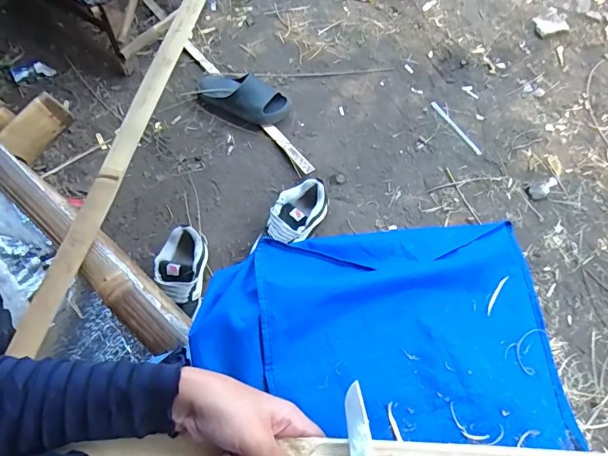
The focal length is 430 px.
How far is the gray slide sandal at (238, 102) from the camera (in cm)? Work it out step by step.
Endpoints: (202, 77), (287, 115)
Real span ≈ 28.1 cm
Span in the image = √((287 − 202)² + (115 − 77)²) = 93 px
Distance from the camera = focal length × real span ÷ span in the image = 430 × 28.1 ÷ 93 = 129.9 cm
